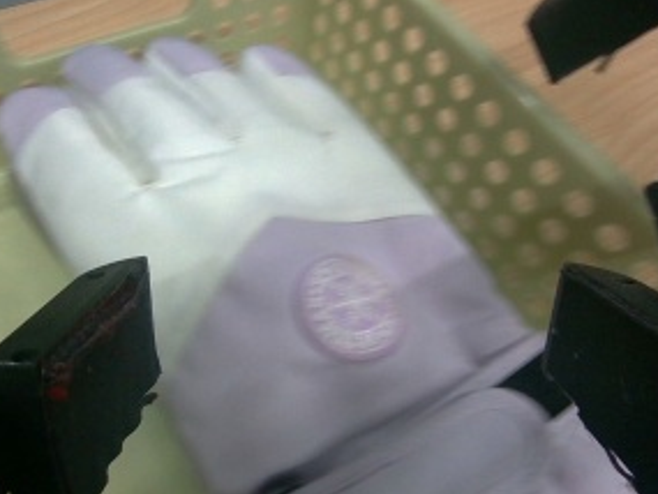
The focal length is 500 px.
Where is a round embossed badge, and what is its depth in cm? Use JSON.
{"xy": [347, 301], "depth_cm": 13.1}
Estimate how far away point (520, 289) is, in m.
0.201
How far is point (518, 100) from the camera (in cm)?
16.7
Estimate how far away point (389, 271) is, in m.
0.148
